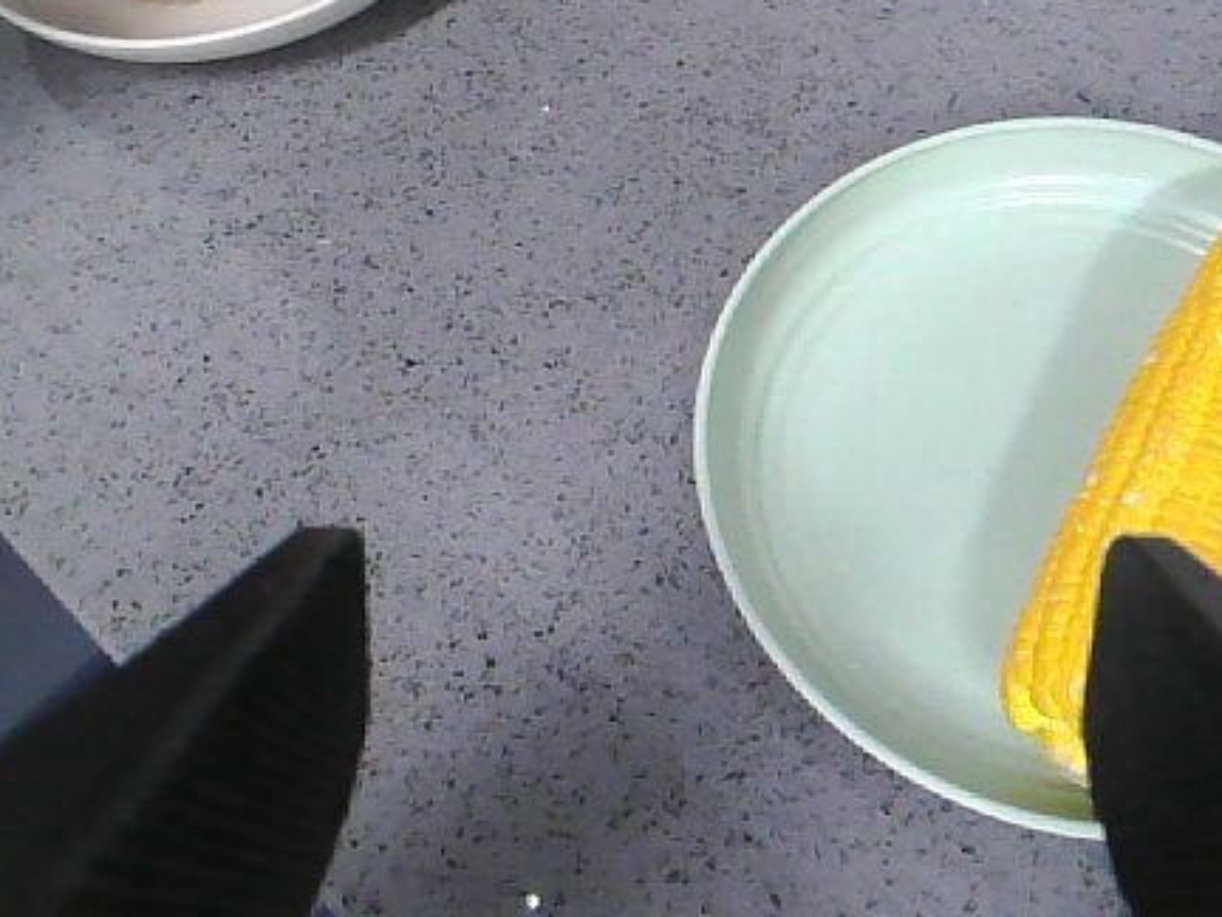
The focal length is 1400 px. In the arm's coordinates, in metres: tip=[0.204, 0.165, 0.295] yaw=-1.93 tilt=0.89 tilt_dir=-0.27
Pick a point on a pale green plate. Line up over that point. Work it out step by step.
Pale green plate: pixel (912, 386)
Spot straight below the gripper: (820, 911)
Error right in the picture ≈ 0.028 m
Error up in the picture ≈ 0.128 m
Picture right, in the arm's axes = (cos(yaw), sin(yaw)) = (cos(-1.93), sin(-1.93)) = (-0.352, -0.936)
Picture up, in the arm's axes = (-sin(yaw), cos(yaw)) = (0.936, -0.352)
Move = error right × picture right + error up × picture up = 0.028 × (-0.352, -0.936) + 0.128 × (0.936, -0.352) = (0.110, -0.071) m
New position = tip + move = (0.204, 0.165) + (0.110, -0.071) = (0.314, 0.094) m
Distance to move = √(0.110² + (-0.071)²) = 0.131 m
Lined up already (within 0.02 m)? 0.131 ≥ 0.02, so no
